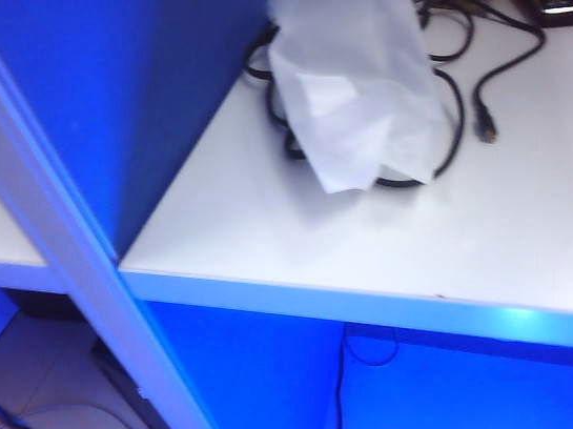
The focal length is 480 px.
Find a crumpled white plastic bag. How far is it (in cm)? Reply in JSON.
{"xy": [351, 89], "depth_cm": 31.0}
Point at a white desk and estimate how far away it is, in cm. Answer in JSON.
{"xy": [527, 211], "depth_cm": 25.8}
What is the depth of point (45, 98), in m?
0.199
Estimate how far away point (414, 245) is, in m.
0.249
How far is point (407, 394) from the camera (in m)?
0.825
